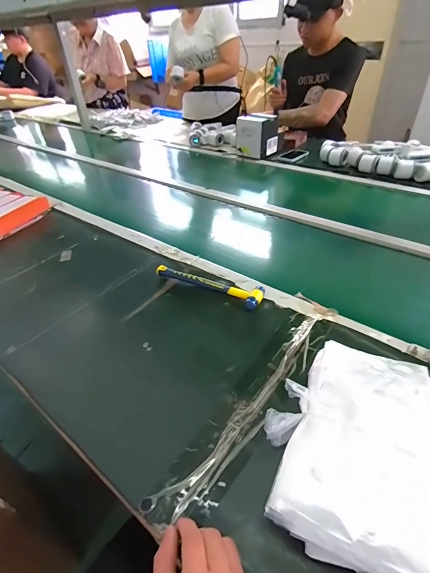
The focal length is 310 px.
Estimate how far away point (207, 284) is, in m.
0.65
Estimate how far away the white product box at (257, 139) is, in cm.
131.0
